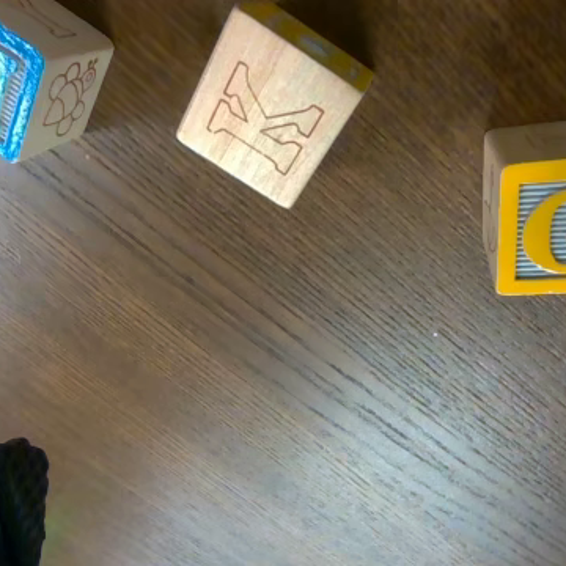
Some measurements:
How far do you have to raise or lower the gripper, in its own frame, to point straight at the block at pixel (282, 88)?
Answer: 0.062 meters up
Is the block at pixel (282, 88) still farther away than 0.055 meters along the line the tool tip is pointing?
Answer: no
